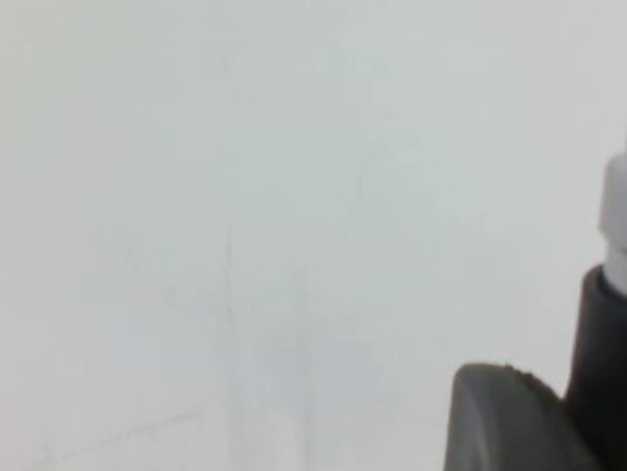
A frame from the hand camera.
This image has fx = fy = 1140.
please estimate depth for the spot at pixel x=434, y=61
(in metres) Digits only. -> 0.275
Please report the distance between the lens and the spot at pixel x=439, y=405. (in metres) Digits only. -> 0.295
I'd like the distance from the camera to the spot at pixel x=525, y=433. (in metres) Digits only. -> 0.096
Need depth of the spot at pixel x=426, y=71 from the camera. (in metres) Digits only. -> 0.274
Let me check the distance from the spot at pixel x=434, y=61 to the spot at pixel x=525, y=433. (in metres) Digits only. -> 0.188
